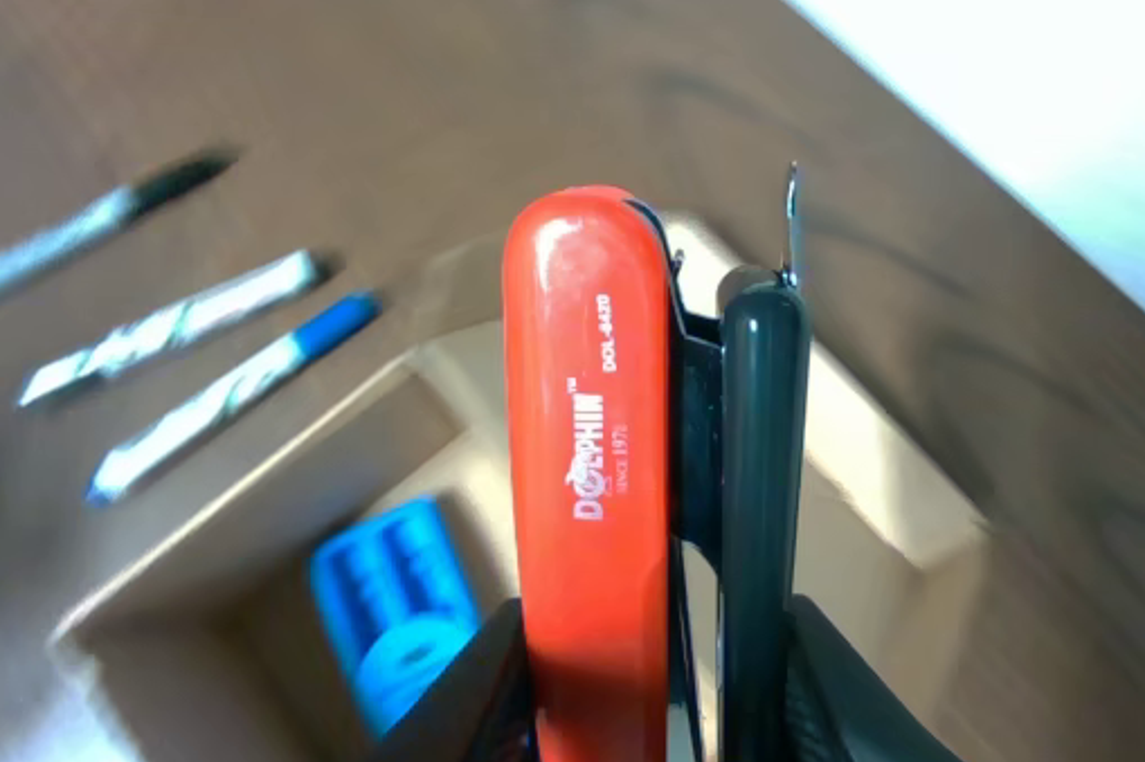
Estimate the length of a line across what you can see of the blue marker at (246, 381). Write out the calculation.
Real size ≈ 15.4 cm
Edges: (86, 494), (371, 294)
Size in the image = √((371 − 86)² + (494 − 294)²) = 348 px
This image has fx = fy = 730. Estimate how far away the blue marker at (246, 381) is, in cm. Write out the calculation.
Depth = focal length × real size ÷ size in the image = 730 × 15.4 ÷ 348 = 32.3 cm
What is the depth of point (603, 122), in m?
0.395
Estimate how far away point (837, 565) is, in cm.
34.0
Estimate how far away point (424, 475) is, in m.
0.335
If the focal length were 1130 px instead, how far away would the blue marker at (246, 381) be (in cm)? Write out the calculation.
Depth = focal length × real size ÷ size in the image = 1130 × 15.4 ÷ 348 = 50.0 cm
